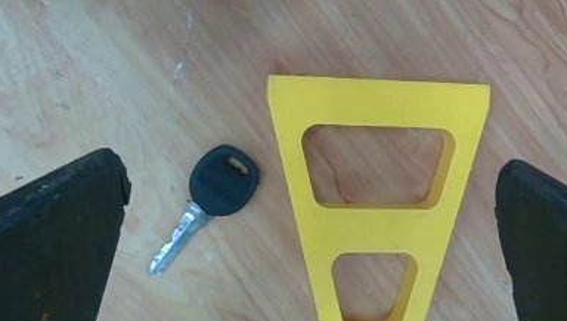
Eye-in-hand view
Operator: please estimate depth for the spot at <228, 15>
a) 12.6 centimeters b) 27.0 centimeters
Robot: b) 27.0 centimeters
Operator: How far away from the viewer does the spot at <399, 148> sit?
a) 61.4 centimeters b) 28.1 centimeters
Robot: b) 28.1 centimeters
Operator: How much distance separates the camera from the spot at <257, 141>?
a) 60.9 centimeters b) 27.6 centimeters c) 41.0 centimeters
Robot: b) 27.6 centimeters
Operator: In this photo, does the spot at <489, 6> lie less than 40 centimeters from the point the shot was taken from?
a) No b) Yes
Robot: b) Yes
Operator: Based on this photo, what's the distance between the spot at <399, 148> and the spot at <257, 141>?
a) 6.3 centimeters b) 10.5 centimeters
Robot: a) 6.3 centimeters
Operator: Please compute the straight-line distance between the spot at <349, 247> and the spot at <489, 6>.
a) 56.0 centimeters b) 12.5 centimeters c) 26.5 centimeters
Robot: b) 12.5 centimeters
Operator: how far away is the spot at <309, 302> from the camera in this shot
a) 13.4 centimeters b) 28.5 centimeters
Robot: b) 28.5 centimeters
